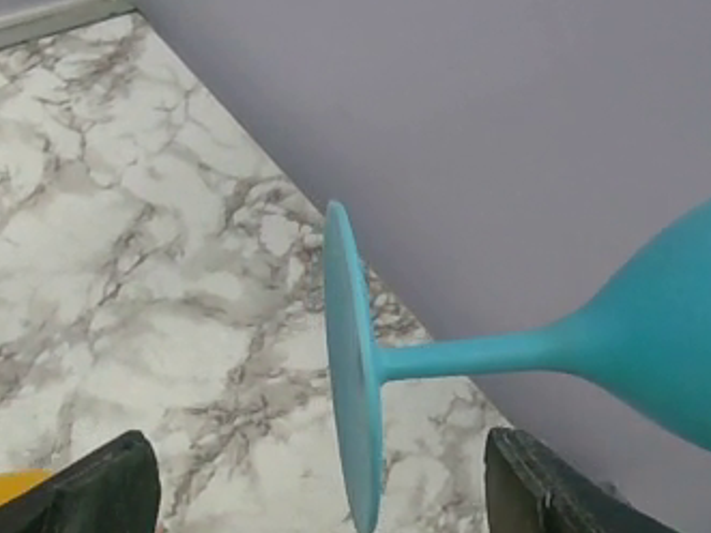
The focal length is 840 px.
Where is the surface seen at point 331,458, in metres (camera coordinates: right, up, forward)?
(-0.020, -0.164, 0.709)

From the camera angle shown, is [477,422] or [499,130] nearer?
[499,130]

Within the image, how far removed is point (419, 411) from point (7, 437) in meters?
0.388

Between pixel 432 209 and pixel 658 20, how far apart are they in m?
0.274

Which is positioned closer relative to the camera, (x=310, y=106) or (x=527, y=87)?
(x=527, y=87)

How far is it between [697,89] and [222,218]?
0.426 metres

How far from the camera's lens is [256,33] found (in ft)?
2.888

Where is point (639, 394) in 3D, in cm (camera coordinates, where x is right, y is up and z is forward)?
(6.5, -2.9, 19.1)

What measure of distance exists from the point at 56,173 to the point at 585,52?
455 mm

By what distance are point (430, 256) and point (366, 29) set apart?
9.19 inches

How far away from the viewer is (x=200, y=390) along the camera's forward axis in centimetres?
67.0

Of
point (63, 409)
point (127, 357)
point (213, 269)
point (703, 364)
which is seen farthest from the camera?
point (213, 269)

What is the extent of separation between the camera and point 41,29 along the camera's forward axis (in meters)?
0.794

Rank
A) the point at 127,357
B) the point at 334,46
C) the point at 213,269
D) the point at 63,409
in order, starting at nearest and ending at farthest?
the point at 63,409 < the point at 127,357 < the point at 213,269 < the point at 334,46

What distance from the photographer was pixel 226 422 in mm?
667

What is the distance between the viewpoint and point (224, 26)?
2.944ft

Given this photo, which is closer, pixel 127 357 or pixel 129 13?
pixel 127 357

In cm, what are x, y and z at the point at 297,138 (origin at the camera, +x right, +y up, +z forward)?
(-6.1, 13.3, 90.5)

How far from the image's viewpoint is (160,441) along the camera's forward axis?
62.2cm

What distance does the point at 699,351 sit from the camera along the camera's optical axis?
18.1cm

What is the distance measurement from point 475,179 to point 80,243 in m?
0.373

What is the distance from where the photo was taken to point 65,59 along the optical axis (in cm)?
78.6

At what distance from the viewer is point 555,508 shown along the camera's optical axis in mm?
101
